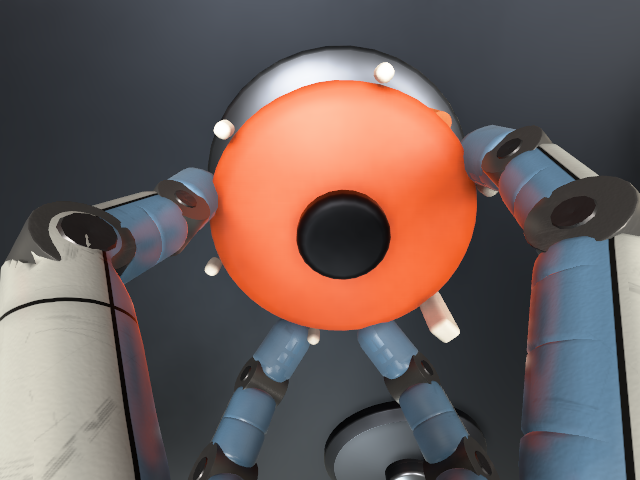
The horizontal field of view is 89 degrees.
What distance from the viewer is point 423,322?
20.3cm

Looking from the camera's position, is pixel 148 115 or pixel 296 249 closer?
pixel 296 249

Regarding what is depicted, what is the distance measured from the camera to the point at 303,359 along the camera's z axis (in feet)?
0.71

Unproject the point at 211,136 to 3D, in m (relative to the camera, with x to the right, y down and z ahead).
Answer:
(-0.051, -0.049, 0.154)

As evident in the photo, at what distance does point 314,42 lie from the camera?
13.7 centimetres

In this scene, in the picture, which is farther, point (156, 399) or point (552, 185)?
point (156, 399)

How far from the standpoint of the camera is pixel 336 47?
12.4cm

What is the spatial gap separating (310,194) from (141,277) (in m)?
0.14

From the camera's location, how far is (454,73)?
14.2cm

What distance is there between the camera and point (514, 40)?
136 millimetres

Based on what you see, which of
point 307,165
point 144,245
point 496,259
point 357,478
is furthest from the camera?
point 357,478

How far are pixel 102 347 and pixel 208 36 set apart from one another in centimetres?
13.5

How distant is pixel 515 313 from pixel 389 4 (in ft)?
0.59

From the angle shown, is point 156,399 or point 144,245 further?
point 156,399

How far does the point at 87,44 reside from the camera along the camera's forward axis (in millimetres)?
137

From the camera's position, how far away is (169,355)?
217 millimetres

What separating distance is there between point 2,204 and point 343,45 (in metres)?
0.19

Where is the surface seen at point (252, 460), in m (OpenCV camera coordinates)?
(-0.024, 0.077, 0.114)

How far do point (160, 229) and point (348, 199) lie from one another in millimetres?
54

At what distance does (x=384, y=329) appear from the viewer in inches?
5.20

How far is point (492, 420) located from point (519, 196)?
0.788 feet

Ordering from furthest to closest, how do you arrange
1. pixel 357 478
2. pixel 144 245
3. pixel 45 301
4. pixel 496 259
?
pixel 357 478 > pixel 496 259 > pixel 144 245 > pixel 45 301

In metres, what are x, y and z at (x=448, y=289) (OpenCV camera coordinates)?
(0.076, 0.029, 0.192)
